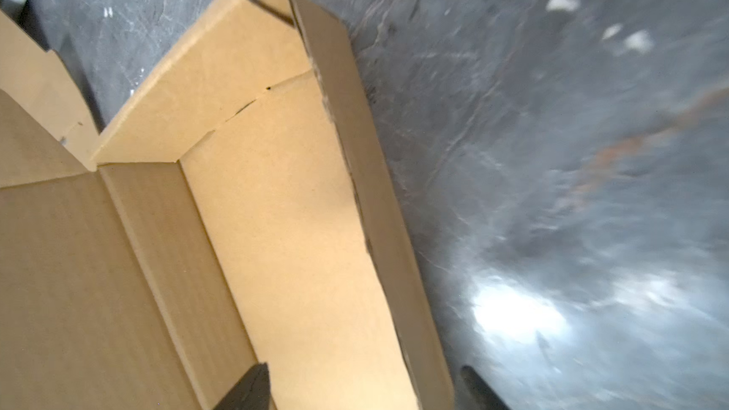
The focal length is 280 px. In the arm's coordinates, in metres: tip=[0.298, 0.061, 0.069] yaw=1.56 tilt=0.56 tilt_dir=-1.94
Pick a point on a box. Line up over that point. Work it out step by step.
Box: pixel (203, 220)
Spot straight below the gripper: (417, 293)
Error right in the image ~ -0.163 m
Error up in the image ~ 0.014 m
Image right, in the arm's axes = (cos(yaw), sin(yaw)) = (cos(1.56), sin(1.56)) = (0.011, 1.000)
Image up, in the arm's axes = (-sin(yaw), cos(yaw)) = (-1.000, 0.011)
Move = error right * image right + error up * image up = -0.163 * (0.011, 1.000) + 0.014 * (-1.000, 0.011) = (-0.016, -0.163) m
Goal = tip + move = (0.298, 0.061) + (-0.016, -0.163) = (0.282, -0.102) m
Length of the move = sqrt((-0.016)**2 + (-0.163)**2) = 0.164 m
Lined up to begin with (within 0.02 m)? 0.164 >= 0.02, so no
